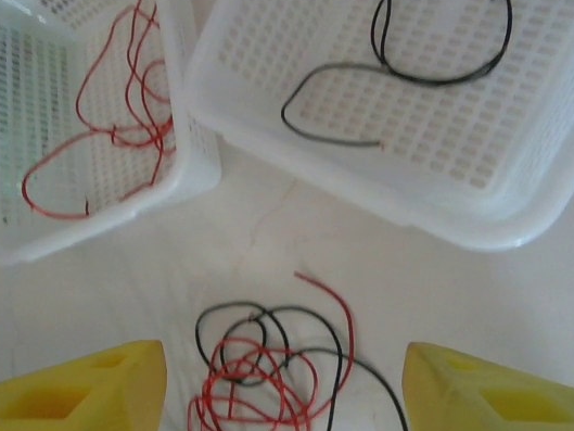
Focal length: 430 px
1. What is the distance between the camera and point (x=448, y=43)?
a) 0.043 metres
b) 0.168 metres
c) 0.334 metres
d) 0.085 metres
c)
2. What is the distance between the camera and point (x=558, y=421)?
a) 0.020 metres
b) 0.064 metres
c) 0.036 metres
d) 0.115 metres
b)
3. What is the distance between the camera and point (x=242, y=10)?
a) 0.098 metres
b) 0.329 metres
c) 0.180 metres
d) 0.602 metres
b)
